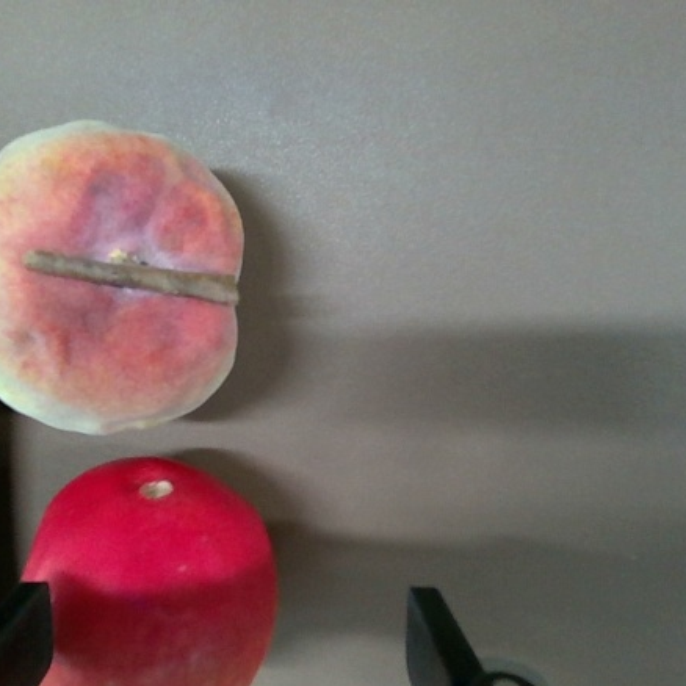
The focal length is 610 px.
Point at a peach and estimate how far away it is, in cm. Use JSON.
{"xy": [85, 202], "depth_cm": 13.5}
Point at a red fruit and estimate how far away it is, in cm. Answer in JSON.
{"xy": [154, 559], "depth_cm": 14.9}
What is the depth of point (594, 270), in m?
0.171
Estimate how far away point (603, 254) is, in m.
0.170
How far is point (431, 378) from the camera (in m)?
0.187
